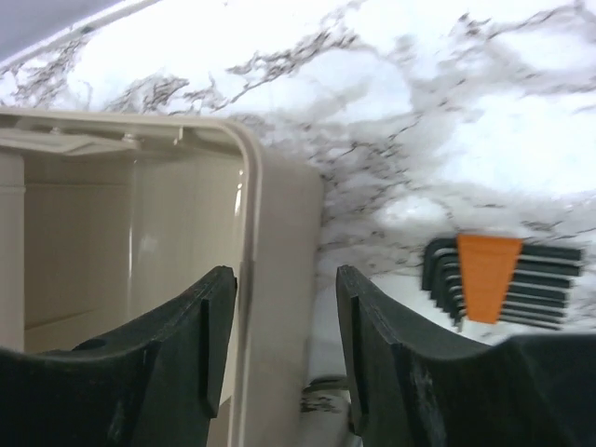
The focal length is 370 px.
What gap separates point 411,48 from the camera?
0.217 m

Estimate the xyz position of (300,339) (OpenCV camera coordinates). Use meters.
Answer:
(0.000, 0.076, 0.243)

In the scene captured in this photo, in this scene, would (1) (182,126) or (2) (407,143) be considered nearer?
(1) (182,126)

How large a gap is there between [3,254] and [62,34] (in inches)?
10.68

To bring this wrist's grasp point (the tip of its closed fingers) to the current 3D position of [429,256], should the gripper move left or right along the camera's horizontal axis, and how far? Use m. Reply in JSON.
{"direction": "right", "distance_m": 0.083}

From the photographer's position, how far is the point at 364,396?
9.1cm

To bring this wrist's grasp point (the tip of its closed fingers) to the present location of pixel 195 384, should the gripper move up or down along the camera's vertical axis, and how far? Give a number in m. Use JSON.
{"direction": "down", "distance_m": 0.020}

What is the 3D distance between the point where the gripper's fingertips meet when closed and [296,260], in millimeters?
65

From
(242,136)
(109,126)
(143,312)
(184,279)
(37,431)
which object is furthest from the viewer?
(143,312)

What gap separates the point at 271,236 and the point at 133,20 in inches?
10.62

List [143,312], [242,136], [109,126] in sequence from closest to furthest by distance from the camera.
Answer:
[242,136] < [109,126] < [143,312]

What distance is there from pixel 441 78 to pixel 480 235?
0.093 m

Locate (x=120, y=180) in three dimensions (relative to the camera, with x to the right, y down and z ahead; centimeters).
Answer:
(-15.7, -3.9, 31.6)

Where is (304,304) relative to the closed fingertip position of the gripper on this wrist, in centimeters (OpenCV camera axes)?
(0.8, 3.3, 9.2)

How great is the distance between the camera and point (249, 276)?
6.02 inches

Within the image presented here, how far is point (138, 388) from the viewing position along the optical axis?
6.1cm

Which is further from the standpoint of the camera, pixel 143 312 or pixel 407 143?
pixel 143 312

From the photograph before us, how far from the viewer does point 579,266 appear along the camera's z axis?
185 millimetres

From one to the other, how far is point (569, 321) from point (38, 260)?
34.6 centimetres

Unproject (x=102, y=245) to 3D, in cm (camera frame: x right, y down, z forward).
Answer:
(-17.0, 1.7, 31.3)

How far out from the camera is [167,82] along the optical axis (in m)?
0.304

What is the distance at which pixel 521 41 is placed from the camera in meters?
0.192

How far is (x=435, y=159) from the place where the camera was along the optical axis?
21.7 centimetres

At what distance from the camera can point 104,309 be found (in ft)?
1.063

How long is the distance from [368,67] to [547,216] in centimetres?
13.5

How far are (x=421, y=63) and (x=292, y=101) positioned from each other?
8.7 cm

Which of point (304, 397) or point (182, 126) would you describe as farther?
point (304, 397)
